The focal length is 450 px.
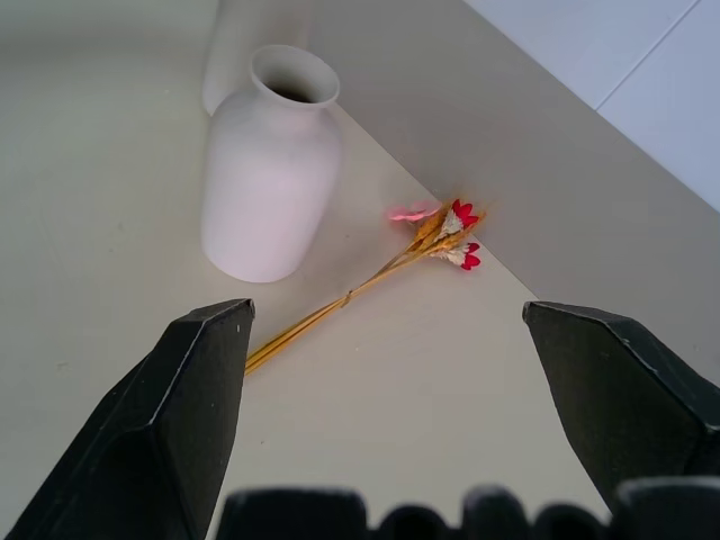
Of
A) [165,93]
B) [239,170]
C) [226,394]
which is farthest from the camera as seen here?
[165,93]

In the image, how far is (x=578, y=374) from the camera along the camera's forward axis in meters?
0.082

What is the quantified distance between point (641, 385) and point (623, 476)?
16 mm

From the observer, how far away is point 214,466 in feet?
0.244

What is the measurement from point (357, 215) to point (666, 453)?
337 mm

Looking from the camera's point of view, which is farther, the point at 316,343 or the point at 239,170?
the point at 316,343

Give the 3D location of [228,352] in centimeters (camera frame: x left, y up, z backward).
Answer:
(2.4, -1.6, -8.6)

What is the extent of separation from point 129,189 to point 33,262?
81 millimetres

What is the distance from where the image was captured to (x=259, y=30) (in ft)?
1.015

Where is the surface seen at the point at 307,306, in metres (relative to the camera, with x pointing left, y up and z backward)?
(0.034, -0.027, -0.319)

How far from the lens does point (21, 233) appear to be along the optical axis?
0.272 meters

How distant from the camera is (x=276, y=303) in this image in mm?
311

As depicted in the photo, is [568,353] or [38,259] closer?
[568,353]

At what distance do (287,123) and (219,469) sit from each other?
0.583 ft

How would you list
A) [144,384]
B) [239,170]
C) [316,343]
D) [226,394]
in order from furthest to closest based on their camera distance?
1. [316,343]
2. [239,170]
3. [226,394]
4. [144,384]

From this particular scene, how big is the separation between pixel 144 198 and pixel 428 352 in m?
0.236

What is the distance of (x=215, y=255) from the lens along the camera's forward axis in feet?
0.990

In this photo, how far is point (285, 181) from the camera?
23.6 centimetres

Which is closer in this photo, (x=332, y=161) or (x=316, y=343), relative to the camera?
(x=332, y=161)

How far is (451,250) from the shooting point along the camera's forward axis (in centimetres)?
37.4

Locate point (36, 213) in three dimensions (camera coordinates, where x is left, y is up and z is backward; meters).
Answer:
(0.204, 0.036, -0.283)

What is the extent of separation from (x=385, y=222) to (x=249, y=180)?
0.577ft

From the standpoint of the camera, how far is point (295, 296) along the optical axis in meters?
0.320
